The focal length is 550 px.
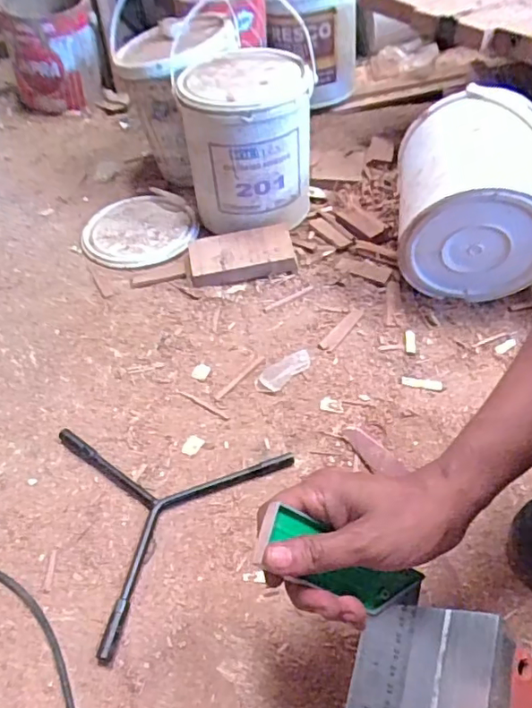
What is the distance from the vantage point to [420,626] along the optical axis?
35.0 centimetres

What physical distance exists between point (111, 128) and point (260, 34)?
0.36 meters

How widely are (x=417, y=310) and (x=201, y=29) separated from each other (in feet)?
1.88

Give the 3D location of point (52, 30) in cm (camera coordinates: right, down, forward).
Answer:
(-41.9, -63.1, 108.5)

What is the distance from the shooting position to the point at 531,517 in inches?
19.18

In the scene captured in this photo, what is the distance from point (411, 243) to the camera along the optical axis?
2.196ft

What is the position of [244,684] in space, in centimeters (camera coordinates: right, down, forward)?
(-1.7, 26.5, 42.5)

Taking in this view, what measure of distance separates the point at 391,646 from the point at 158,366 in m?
0.43

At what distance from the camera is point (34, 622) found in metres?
0.46

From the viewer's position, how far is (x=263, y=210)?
809 millimetres

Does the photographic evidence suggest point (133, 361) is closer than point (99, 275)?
Yes

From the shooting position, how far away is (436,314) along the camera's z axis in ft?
2.35

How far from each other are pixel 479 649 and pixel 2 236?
0.89 metres

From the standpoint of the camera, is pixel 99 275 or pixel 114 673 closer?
pixel 114 673

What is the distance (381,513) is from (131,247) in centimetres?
63.9

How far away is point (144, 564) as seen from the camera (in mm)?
495

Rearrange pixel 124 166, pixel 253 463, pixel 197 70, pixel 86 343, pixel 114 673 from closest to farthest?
pixel 114 673
pixel 253 463
pixel 86 343
pixel 197 70
pixel 124 166

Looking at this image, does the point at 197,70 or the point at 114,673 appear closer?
the point at 114,673

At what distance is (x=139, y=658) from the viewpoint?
17.37 inches

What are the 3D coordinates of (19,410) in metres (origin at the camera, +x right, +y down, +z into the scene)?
(-0.292, 0.067, 0.632)

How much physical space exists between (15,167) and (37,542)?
831 mm

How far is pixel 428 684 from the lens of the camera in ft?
1.06

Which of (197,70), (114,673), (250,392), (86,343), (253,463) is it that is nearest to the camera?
(114,673)
